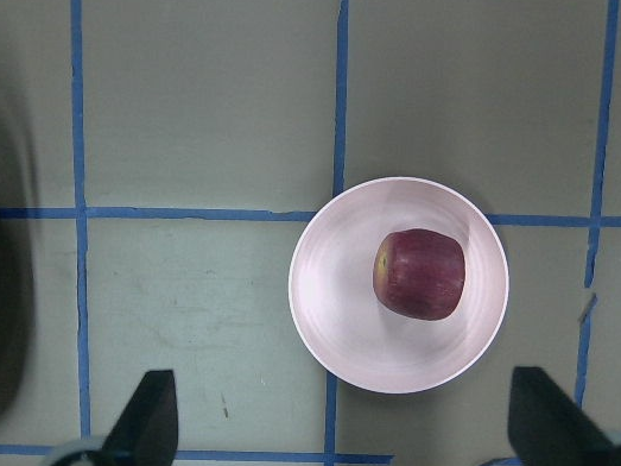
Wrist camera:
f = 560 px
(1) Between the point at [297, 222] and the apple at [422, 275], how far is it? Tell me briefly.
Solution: Close to 13.5 cm.
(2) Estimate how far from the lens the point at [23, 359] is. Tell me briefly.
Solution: It's 52.9 cm away.
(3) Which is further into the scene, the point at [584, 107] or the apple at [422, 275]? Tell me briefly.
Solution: It would be the point at [584, 107].
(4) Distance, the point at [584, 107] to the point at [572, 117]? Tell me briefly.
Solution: 1.3 cm or so.
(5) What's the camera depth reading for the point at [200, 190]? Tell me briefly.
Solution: About 51.5 cm from the camera.
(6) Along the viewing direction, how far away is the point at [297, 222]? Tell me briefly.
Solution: Maybe 51.8 cm.
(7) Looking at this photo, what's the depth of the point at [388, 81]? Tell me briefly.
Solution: Maybe 50.7 cm.
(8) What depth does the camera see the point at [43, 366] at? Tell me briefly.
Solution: Maybe 53.0 cm.
